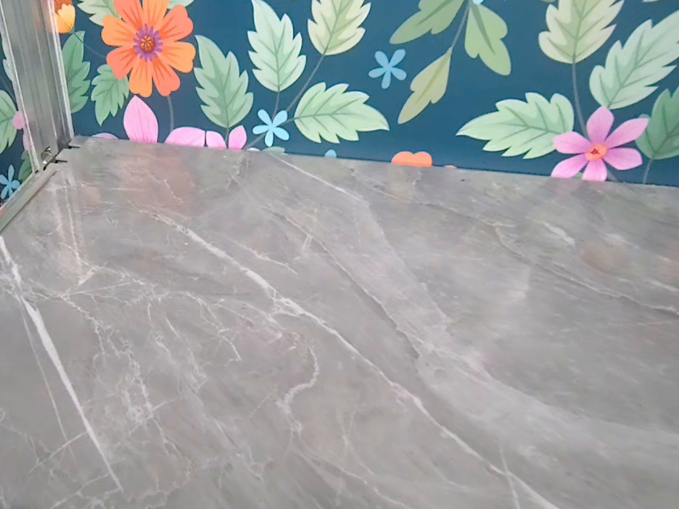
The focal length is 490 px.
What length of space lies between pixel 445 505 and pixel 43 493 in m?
0.160

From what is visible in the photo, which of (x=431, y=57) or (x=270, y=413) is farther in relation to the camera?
(x=431, y=57)

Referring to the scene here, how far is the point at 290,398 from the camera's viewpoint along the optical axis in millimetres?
234

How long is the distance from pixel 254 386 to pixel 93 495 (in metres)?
0.088

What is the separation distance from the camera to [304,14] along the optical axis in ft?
1.366

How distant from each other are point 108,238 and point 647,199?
0.379 meters

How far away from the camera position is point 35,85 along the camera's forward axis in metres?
0.412

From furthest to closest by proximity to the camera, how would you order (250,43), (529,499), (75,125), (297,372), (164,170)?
(75,125), (250,43), (164,170), (297,372), (529,499)

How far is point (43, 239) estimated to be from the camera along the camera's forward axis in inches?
11.54

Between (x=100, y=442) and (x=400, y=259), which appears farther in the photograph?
(x=400, y=259)

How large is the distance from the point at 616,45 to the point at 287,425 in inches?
14.47

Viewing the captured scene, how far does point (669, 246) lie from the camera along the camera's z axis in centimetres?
39.0

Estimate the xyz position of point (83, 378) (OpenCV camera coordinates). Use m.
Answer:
(-0.124, 0.058, 0.215)

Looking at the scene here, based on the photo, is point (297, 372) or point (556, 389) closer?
point (297, 372)

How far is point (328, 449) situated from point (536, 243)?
21.4 centimetres

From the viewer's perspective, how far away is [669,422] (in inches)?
10.60

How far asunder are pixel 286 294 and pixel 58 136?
1.063 feet

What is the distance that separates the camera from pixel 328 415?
23.1 cm

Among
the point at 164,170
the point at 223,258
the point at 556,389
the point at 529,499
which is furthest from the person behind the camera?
the point at 164,170

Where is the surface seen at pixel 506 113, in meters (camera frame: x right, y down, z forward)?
(0.122, -0.104, 0.464)

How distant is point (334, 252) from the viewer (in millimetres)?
332

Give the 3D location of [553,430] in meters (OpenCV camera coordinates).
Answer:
(0.087, 0.073, 0.251)

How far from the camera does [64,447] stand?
18.5 cm
